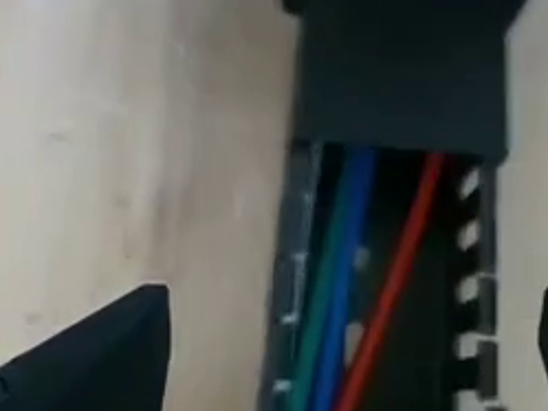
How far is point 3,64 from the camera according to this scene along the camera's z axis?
0.720 feet

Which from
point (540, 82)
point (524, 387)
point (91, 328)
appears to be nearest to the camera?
point (91, 328)

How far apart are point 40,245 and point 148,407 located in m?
0.123

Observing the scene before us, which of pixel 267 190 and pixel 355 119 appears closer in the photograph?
pixel 355 119

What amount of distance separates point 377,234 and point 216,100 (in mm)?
64

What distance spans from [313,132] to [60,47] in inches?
3.90

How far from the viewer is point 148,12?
225 millimetres

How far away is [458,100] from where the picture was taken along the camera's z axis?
0.170 m

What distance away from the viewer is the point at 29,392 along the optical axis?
0.070 metres

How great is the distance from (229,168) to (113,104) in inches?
1.62

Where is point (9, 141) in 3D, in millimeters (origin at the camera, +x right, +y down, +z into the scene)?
(-79, -19, 213)

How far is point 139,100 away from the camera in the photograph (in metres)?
0.217

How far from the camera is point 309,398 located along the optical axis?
17.9 centimetres

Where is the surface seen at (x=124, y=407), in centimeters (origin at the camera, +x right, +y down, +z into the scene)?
(-1.8, 2.4, 8.4)

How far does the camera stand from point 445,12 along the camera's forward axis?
175 mm

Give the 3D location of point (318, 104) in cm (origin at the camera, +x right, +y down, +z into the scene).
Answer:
(1.0, -2.4, 16.8)

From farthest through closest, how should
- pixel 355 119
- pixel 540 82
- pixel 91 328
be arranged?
pixel 540 82 → pixel 355 119 → pixel 91 328

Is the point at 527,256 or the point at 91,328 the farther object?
the point at 527,256

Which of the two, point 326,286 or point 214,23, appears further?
point 214,23

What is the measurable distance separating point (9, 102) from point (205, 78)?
6.0 cm

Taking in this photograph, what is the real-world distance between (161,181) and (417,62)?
0.083m

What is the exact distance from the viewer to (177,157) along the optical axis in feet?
0.697

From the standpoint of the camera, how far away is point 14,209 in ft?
0.681
